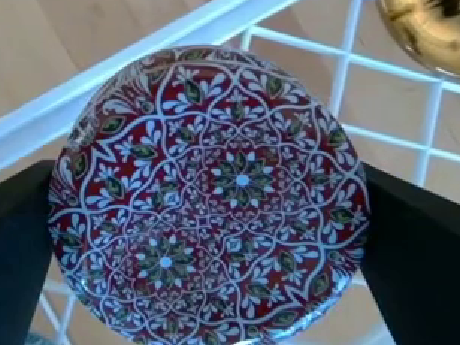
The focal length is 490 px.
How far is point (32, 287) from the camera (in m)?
0.09
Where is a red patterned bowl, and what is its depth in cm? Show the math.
Location: (211, 197)
Edge pixels: (96, 97), (315, 317)
Size in pixels = √((315 − 96)² + (317 − 97)²) = 310 px
Actual size ≈ 5.9 cm
Depth = focal length × actual size / size in pixels = 490 × 5.9 / 310 = 9.3 cm
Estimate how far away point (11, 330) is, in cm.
8.0
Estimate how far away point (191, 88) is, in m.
0.09
